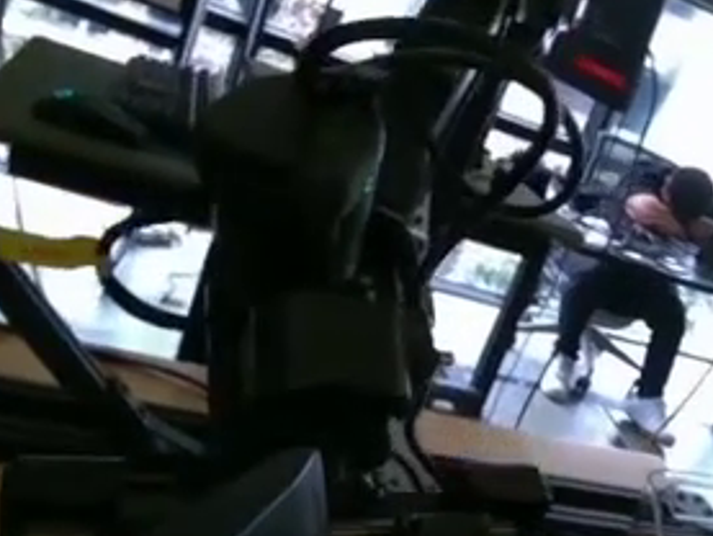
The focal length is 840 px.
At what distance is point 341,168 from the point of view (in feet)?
0.947

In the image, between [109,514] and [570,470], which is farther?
[570,470]

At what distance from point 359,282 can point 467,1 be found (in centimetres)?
21.1

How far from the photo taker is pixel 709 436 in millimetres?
3338

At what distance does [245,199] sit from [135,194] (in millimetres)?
791

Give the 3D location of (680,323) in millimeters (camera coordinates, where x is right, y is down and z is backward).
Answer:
(1215, 203, -2986)

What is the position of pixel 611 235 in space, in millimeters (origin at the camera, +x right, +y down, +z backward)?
(848, -108, -2700)

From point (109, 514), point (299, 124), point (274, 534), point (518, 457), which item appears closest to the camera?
point (274, 534)

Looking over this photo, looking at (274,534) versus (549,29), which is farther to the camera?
(549,29)

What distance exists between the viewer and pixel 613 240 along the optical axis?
105.62 inches

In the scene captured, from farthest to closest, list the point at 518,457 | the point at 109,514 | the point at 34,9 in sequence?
1. the point at 34,9
2. the point at 518,457
3. the point at 109,514

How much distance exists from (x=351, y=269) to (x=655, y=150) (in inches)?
141.63

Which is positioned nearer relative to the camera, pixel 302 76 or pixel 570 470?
pixel 302 76

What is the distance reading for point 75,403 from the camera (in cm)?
59.3

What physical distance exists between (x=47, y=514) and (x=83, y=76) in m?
1.102

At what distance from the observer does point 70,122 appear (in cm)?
107.2

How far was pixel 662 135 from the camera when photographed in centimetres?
360.4

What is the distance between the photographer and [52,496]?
25.7cm

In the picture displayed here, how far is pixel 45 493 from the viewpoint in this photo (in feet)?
0.845

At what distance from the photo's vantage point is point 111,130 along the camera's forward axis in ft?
3.538

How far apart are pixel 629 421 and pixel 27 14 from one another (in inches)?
99.36

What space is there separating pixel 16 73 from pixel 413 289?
40.54 inches

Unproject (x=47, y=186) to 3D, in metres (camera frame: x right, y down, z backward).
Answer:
(-0.350, -0.091, -1.046)
